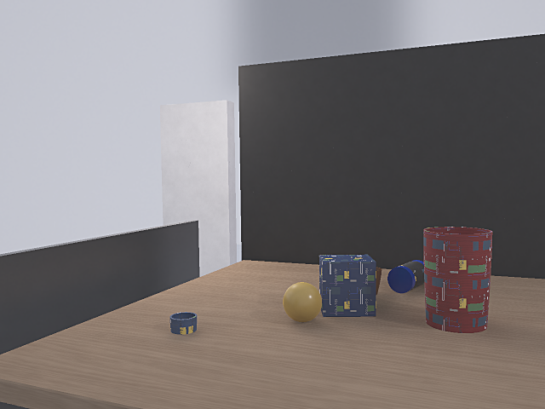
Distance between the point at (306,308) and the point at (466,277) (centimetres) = 25.4
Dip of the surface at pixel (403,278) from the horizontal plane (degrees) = 90
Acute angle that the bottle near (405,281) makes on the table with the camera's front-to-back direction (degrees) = 38
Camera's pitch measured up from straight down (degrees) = 86
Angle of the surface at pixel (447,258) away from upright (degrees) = 1
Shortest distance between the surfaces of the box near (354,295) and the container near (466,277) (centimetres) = 8.0
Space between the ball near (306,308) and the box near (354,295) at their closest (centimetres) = 1.0
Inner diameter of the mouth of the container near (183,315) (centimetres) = 3.8
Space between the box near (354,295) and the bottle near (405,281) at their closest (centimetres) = 12.2
